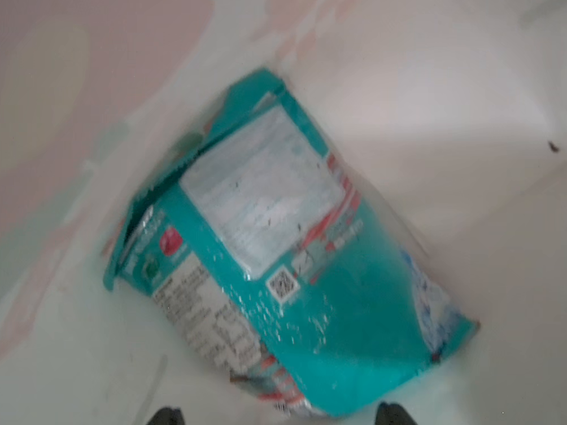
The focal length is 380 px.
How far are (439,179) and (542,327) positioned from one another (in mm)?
78

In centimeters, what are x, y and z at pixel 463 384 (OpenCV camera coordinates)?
(8.0, 7.2, 17.1)

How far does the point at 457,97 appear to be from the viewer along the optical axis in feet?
0.689

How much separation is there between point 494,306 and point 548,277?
0.024 metres

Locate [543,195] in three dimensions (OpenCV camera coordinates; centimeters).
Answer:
(11.9, -0.7, 17.5)

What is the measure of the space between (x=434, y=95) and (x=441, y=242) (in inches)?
3.16

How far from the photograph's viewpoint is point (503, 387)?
16.3 centimetres

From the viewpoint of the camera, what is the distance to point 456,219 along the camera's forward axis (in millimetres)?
193

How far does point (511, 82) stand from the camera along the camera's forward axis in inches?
7.75

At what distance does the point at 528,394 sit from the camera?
15.8cm

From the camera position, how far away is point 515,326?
167mm

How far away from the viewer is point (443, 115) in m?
0.211

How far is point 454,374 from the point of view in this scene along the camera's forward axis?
17.5 cm

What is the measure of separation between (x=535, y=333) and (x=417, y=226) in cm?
6.8

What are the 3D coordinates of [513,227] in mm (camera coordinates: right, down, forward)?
(107, 7, 178)

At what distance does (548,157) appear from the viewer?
0.178 m
